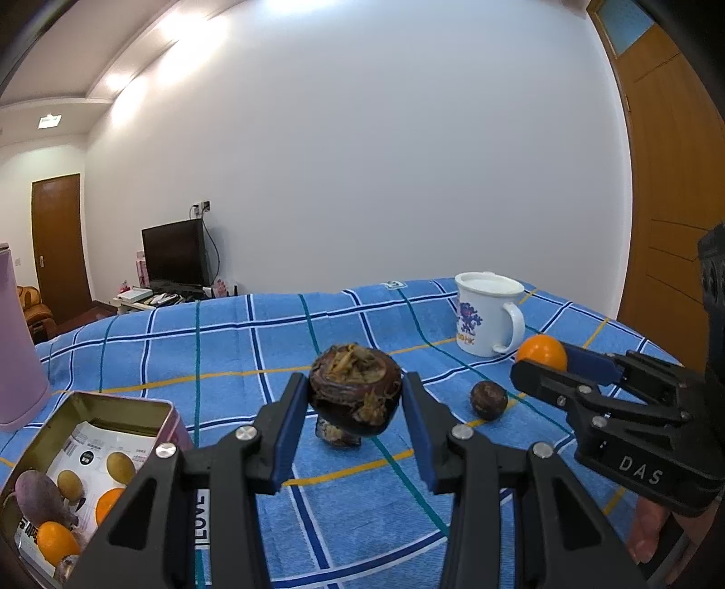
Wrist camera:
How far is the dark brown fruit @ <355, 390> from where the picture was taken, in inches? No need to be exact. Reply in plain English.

The distance between the lens and the dark brown fruit @ <355, 390> is 4in.

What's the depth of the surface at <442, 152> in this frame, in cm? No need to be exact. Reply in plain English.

In camera coordinates, the surface at <442, 152> has a depth of 106cm.

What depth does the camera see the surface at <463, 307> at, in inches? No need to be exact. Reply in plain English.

The z-distance from the camera to the surface at <463, 307> is 14in.

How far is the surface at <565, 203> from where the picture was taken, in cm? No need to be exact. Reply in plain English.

The distance between the lens and the surface at <565, 203> is 93cm.

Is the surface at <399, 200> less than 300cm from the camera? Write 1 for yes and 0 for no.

1

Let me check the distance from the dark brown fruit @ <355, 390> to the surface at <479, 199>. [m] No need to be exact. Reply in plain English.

Measured in 3D, the distance from the dark brown fruit @ <355, 390> to the surface at <479, 199> is 1.24m.

